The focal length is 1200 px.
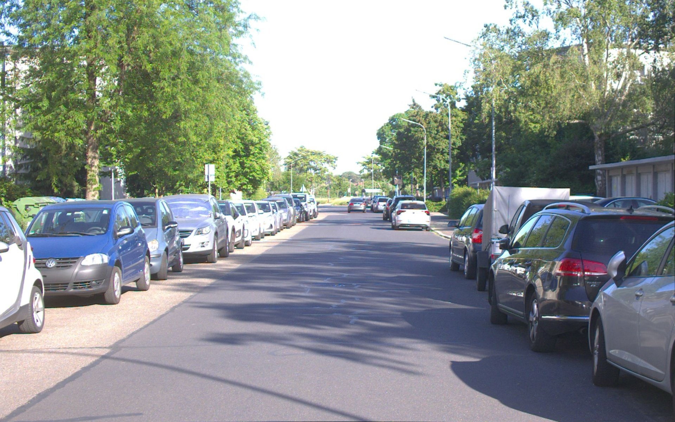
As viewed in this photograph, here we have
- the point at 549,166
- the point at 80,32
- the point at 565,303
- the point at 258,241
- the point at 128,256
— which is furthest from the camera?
the point at 549,166

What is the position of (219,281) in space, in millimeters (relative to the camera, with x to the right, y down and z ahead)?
(-2106, 1344, 21834)

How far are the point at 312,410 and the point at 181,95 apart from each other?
4778 cm

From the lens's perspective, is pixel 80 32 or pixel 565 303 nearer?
pixel 565 303

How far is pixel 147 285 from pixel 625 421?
14.2 metres

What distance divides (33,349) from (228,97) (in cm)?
4307

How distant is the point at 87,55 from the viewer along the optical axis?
55.2 metres

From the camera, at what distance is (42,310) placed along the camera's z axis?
14.1 meters

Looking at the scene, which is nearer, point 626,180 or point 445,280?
point 445,280

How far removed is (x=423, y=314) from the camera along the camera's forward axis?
15.8m

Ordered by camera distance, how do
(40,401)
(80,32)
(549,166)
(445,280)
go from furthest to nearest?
(549,166) → (80,32) → (445,280) → (40,401)

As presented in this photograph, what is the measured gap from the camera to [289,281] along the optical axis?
2133 cm

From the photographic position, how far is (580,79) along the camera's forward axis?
182ft

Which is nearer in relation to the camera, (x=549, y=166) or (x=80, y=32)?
(x=80, y=32)

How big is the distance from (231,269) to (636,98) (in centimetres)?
3121

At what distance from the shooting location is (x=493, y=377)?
1028 cm

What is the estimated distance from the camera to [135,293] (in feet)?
64.5

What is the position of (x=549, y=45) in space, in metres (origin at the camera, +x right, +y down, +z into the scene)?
(10.90, -8.12, 61.30)

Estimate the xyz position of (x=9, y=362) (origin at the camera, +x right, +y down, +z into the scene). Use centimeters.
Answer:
(-316, 150, 1169)

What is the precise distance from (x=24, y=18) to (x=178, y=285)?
37.7m

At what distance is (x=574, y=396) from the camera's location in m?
9.39

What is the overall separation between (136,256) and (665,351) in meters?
11.7

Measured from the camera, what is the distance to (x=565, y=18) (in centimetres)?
5934
